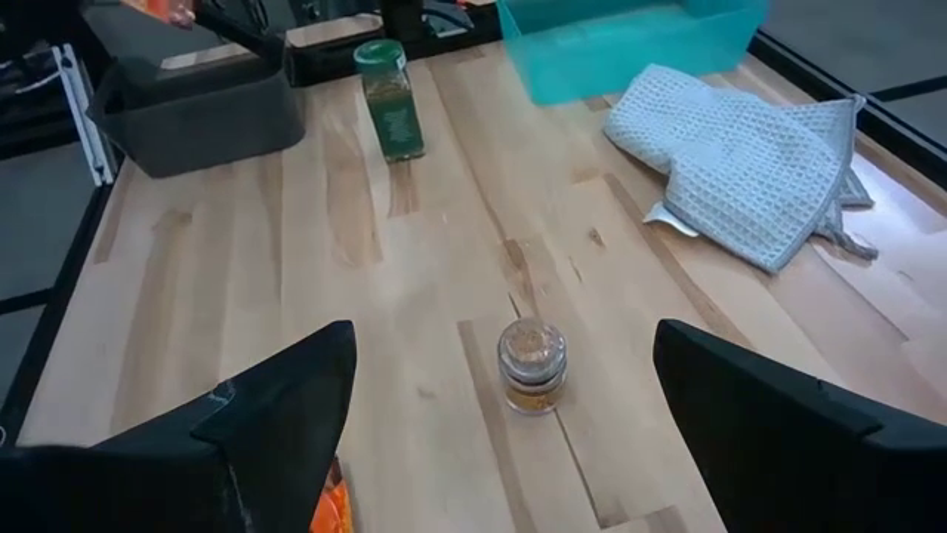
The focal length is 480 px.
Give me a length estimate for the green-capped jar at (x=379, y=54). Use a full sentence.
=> The maximum extent of the green-capped jar at (x=379, y=54) is roughly 11.0cm.
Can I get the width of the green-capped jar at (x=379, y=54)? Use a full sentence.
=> A gripper closing on the green-capped jar at (x=379, y=54) needs an opening of about 4.1cm.
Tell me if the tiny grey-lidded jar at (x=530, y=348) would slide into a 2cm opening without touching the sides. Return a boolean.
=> false
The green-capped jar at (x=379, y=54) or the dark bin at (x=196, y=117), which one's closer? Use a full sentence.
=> Comparing the dark bin at (x=196, y=117) and the green-capped jar at (x=379, y=54), the smaller distance from the camera belongs to the green-capped jar.
